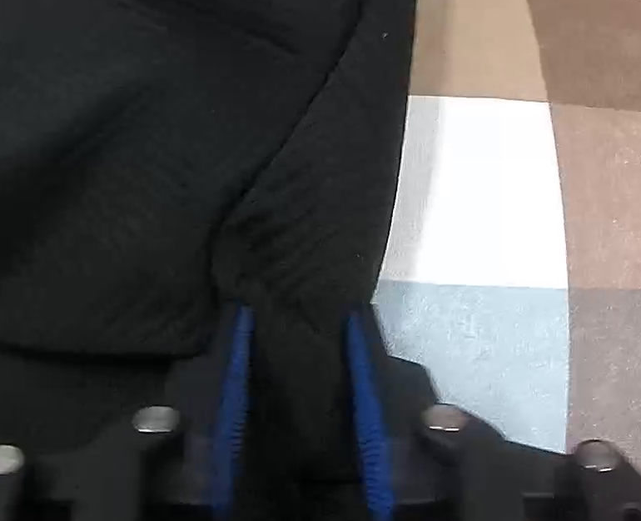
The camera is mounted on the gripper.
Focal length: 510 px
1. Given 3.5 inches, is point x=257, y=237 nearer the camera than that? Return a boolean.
False
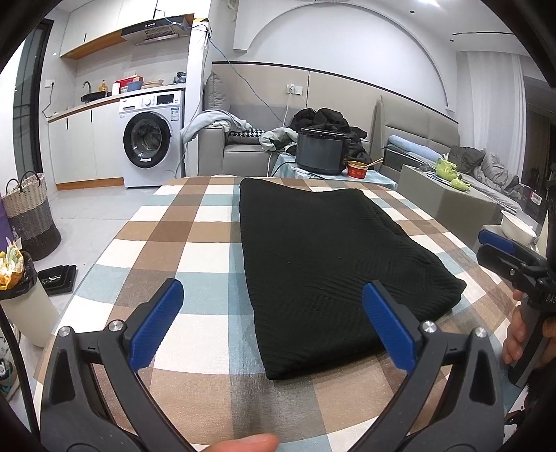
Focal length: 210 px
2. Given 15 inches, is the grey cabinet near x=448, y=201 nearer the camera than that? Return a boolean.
False
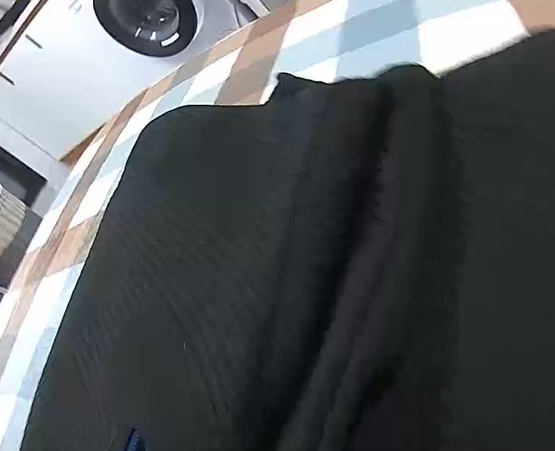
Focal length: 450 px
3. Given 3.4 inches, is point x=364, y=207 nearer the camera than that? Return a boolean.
False
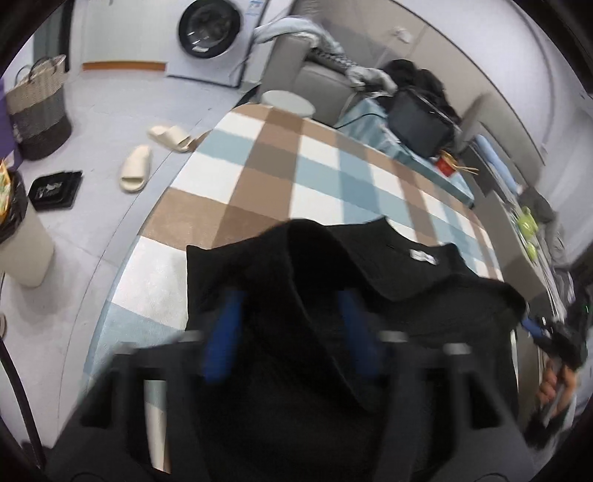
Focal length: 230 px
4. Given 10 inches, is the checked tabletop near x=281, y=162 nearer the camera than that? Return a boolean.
False
